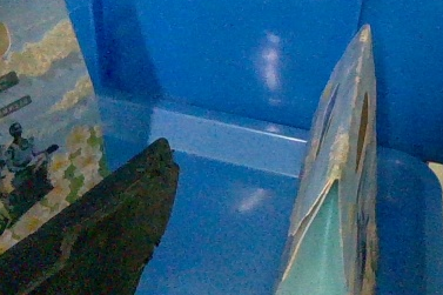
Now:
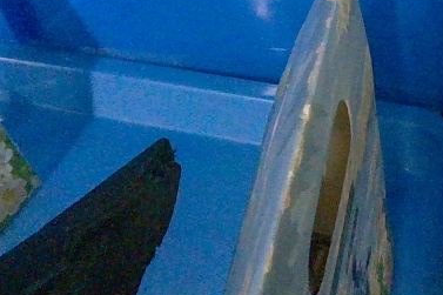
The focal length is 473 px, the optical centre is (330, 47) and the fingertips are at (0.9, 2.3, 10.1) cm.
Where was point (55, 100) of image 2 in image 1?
[124, 129]
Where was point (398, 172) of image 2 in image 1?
[384, 198]
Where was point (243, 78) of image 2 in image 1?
[255, 118]
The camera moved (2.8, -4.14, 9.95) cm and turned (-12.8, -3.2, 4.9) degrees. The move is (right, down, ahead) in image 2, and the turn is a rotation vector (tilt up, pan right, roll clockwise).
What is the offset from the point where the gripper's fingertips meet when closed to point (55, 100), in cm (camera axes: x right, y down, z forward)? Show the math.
In image 1: (124, 129)
Lens distortion: small
With the camera's turn undone = (124, 129) rotated by (12.8, 3.2, -4.9) degrees = (161, 37)
Parallax in x = 161 - 55 = 106 px
Pixels from centre = 161 - 330 = -169 px
Depth = (focal length * move right - pixels from centre * move ahead) / parallax = (473 * 2.8 - (-169) * 9.95) / 106 = (1324.4 - (-1681.55)) / 106 = 3005.95 / 106 = 28.4 cm
Right of the camera = (x - centre x) * depth / focal length = (55 - 330) * 28.4 / 473 = -16.5 cm
Down from the camera = (y - centre y) * depth / focal length = (100 - 47) * 28.4 / 473 = 3.2 cm
Offset = (right, down, depth) - fingertips = (-16.5, 3.2, 28.4) - (0.9, 2.3, 10.1) = (-17.4, 0.9, 18.3) cm
If I closed now, would that point be between the fingertips? no
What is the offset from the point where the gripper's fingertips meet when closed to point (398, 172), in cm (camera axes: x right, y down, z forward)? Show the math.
In image 1: (384, 198)
Lens distortion: small
With the camera's turn undone = (384, 198) rotated by (12.8, 3.2, -4.9) degrees = (416, 82)
Parallax in y = 82 - 172 = -90 px
Pixels from centre = 82 - 47 = 35 px
Depth = (focal length * move down - pixels from centre * move ahead) / parallax = (473 * (-4.14) - 35 * 9.95) / (-90) = (-1958.22 - 348.25) / (-90) = -2306.47 / (-90) = 25.6 cm
Right of the camera = (x - centre x) * depth / focal length = (398 - 330) * 25.6 / 473 = 3.7 cm
Down from the camera = (y - centre y) * depth / focal length = (172 - 47) * 25.6 / 473 = 6.8 cm
Offset = (right, down, depth) - fingertips = (3.7, 6.8, 25.6) - (0.9, 2.3, 10.1) = (2.8, 4.5, 15.5) cm
If I closed now, would that point be between the fingertips? no
